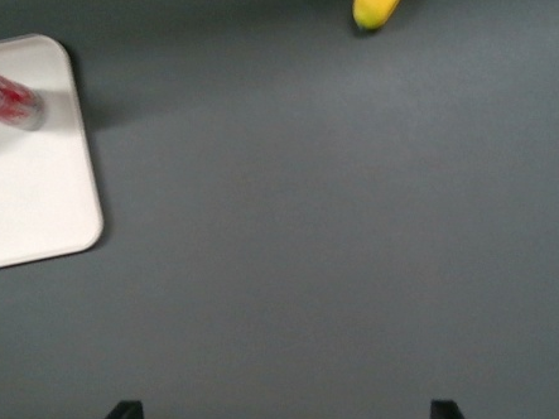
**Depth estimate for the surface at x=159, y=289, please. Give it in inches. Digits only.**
23.8

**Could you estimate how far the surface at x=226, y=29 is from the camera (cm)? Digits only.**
61.4

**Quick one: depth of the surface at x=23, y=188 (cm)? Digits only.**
61.6

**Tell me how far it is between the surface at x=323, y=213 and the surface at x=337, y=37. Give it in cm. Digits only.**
21.8

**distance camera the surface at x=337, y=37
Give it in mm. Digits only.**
608

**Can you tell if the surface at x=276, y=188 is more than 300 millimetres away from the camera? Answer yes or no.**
yes

